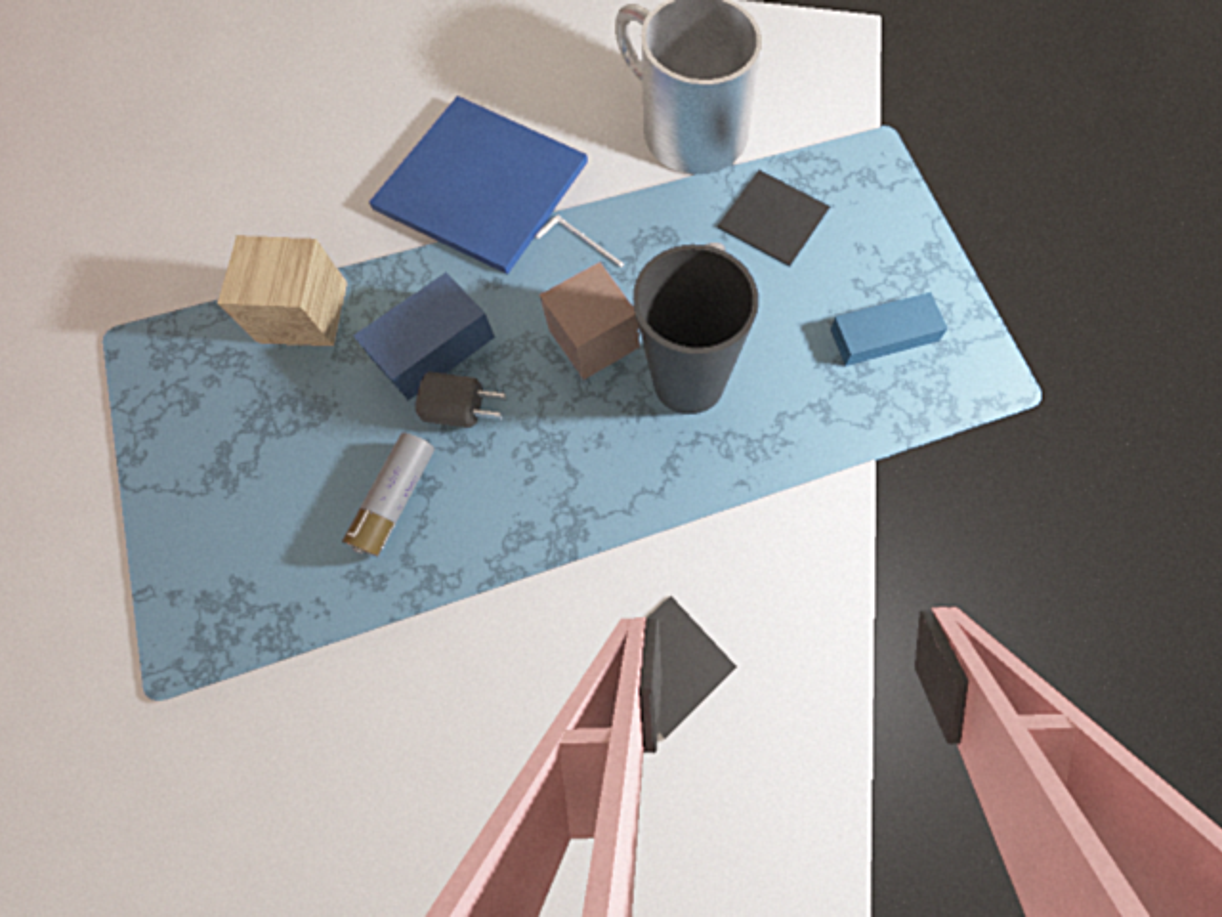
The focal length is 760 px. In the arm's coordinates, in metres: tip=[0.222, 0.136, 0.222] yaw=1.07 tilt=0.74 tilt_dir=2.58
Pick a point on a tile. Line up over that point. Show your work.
Tile: pixel (686, 665)
Spot straight below the gripper: (696, 711)
Error right in the picture ~ -0.005 m
Error up in the picture ~ 0.024 m
Picture right, in the arm's axes = (cos(yaw), sin(yaw)) = (cos(1.07), sin(1.07)) = (0.480, 0.877)
Picture up, in the arm's axes = (-sin(yaw), cos(yaw)) = (-0.877, 0.480)
Move = error right * picture right + error up * picture up = -0.005 * (0.480, 0.877) + 0.024 * (-0.877, 0.480) = (-0.023, 0.007) m
New position = tip + move = (0.222, 0.136) + (-0.023, 0.007) = (0.199, 0.143) m
Length of the move = sqrt((-0.023)**2 + 0.007**2) = 0.024 m
Lined up already (within 0.02 m)? 0.024 >= 0.02, so no
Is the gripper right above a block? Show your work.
Block: pixel (590, 319)
Spot straight below the gripper: (696, 711)
Error right in the picture ~ -0.059 m
Error up in the picture ~ 0.218 m
Picture right, in the arm's axes = (cos(yaw), sin(yaw)) = (cos(1.07), sin(1.07)) = (0.480, 0.877)
Picture up, in the arm's axes = (-sin(yaw), cos(yaw)) = (-0.877, 0.480)
Move = error right * picture right + error up * picture up = -0.059 * (0.480, 0.877) + 0.218 * (-0.877, 0.480) = (-0.220, 0.053) m
New position = tip + move = (0.222, 0.136) + (-0.220, 0.053) = (0.002, 0.189) m
Length of the move = sqrt((-0.220)**2 + 0.053**2) = 0.226 m
Lined up (within 0.02 m)? 0.226 >= 0.02, so no
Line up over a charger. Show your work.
Charger: pixel (453, 400)
Spot straight below the gripper: (696, 711)
Error right in the picture ~ -0.139 m
Error up in the picture ~ 0.176 m
Picture right, in the arm's axes = (cos(yaw), sin(yaw)) = (cos(1.07), sin(1.07)) = (0.480, 0.877)
Picture up, in the arm's axes = (-sin(yaw), cos(yaw)) = (-0.877, 0.480)
Move = error right * picture right + error up * picture up = -0.139 * (0.480, 0.877) + 0.176 * (-0.877, 0.480) = (-0.221, -0.037) m
New position = tip + move = (0.222, 0.136) + (-0.221, -0.037) = (0.001, 0.099) m
Length of the move = sqrt((-0.221)**2 + (-0.037)**2) = 0.224 m
Lined up already (within 0.02 m)? 0.224 >= 0.02, so no
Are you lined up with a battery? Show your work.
Battery: pixel (388, 495)
Spot straight below the gripper: (696, 711)
Error right in the picture ~ -0.171 m
Error up in the picture ~ 0.119 m
Picture right, in the arm's axes = (cos(yaw), sin(yaw)) = (cos(1.07), sin(1.07)) = (0.480, 0.877)
Picture up, in the arm's axes = (-sin(yaw), cos(yaw)) = (-0.877, 0.480)
Move = error right * picture right + error up * picture up = -0.171 * (0.480, 0.877) + 0.119 * (-0.877, 0.480) = (-0.186, -0.093) m
New position = tip + move = (0.222, 0.136) + (-0.186, -0.093) = (0.036, 0.043) m
Length of the move = sqrt((-0.186)**2 + (-0.093)**2) = 0.208 m
Lined up (within 0.02 m)? 0.208 >= 0.02, so no
